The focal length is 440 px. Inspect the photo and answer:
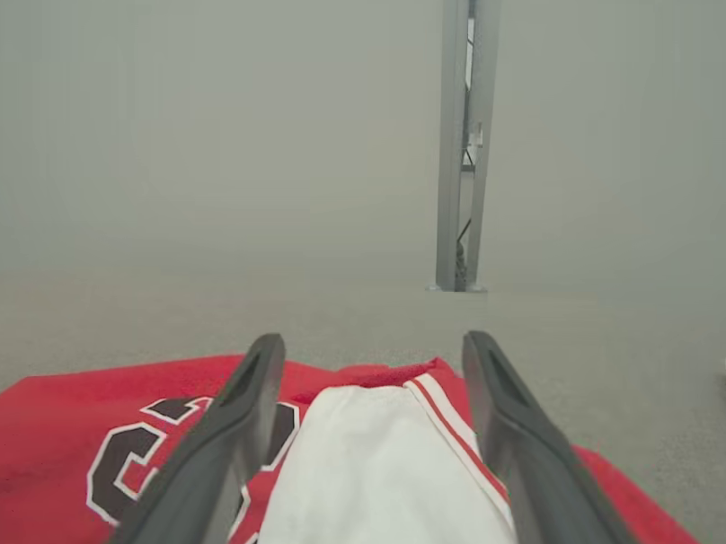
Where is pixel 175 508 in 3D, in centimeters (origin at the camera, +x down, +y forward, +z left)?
(3.3, 6.0, 2.7)

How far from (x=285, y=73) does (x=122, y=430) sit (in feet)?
1.98

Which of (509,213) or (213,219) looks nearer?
(509,213)

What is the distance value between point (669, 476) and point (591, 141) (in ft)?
1.76

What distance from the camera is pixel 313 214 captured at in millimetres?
758

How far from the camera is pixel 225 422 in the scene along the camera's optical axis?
0.252ft

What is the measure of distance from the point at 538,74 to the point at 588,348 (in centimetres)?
44.1

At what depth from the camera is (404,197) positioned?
28.31 inches

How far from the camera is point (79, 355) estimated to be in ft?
1.14

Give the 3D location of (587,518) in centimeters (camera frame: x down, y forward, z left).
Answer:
(3.4, 5.8, -3.1)

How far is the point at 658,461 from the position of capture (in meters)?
0.23

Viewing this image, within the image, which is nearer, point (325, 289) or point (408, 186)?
point (325, 289)

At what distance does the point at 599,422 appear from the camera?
0.26 m

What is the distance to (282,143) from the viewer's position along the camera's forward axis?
2.365 feet

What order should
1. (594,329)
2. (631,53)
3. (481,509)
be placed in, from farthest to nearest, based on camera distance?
(631,53)
(594,329)
(481,509)

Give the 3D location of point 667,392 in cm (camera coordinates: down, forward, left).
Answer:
(8.0, 28.5, -20.1)

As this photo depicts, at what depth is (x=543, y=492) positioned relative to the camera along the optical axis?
0.06 metres

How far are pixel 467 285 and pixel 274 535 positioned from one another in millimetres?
656

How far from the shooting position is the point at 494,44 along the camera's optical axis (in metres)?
0.62

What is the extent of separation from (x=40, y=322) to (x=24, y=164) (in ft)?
1.89

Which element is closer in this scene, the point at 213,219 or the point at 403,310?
the point at 403,310

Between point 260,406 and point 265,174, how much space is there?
0.70 meters

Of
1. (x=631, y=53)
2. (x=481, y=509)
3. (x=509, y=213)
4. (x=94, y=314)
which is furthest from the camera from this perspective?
(x=509, y=213)
